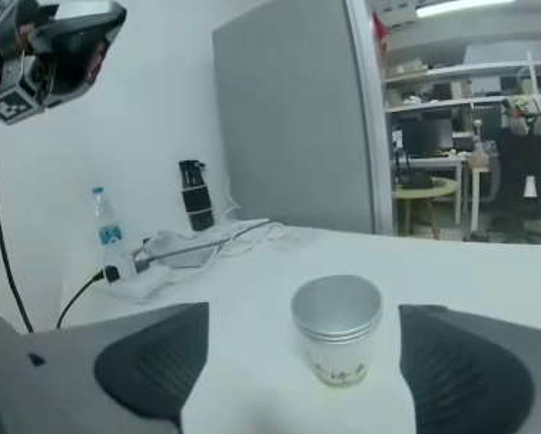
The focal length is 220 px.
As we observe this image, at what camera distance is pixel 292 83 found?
58.0 cm

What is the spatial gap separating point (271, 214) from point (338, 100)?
44.1 cm

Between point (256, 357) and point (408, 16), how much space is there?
384.0cm

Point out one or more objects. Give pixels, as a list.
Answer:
- paper cups (338,331)

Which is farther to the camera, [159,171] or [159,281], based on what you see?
[159,171]

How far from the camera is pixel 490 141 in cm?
149.6

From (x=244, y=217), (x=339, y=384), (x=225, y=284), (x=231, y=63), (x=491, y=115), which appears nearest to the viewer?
(x=339, y=384)

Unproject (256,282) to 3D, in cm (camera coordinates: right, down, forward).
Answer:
(-2.8, 12.8, 41.6)

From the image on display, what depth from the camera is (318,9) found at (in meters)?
0.456

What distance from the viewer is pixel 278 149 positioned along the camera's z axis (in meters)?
0.683

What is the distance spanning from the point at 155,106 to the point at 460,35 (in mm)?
3817

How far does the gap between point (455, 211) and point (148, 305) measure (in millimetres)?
2745

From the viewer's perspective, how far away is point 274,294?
0.370 metres

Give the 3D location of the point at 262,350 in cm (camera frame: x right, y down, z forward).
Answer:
(-1.4, 17.3, 26.1)

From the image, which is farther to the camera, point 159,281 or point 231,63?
point 231,63

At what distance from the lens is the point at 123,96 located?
0.608 meters

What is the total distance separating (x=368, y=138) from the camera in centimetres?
50.8

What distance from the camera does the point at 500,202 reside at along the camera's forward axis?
115.4 cm
